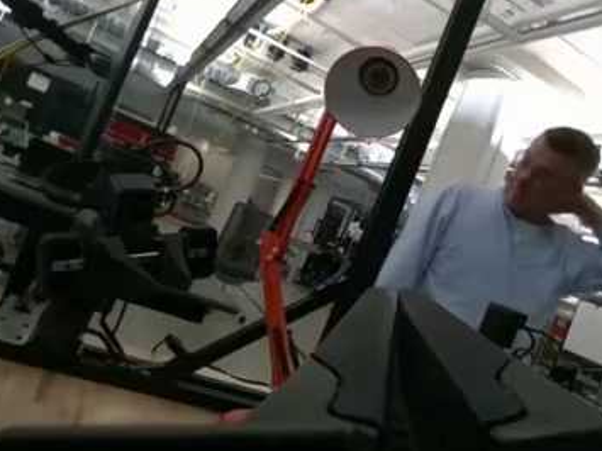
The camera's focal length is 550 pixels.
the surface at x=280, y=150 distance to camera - 5.6 m.
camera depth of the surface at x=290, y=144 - 5.6 m.
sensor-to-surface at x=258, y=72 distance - 5.6 m.
